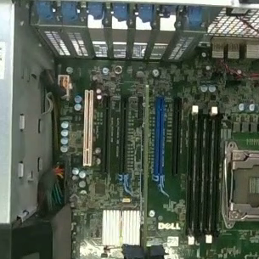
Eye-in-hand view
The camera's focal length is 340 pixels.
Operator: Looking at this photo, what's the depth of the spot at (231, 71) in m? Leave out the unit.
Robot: 0.387
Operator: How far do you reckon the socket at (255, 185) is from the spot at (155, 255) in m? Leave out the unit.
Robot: 0.293
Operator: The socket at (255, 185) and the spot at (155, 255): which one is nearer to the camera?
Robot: spot at (155, 255)
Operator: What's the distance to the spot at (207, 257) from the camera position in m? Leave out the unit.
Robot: 0.389
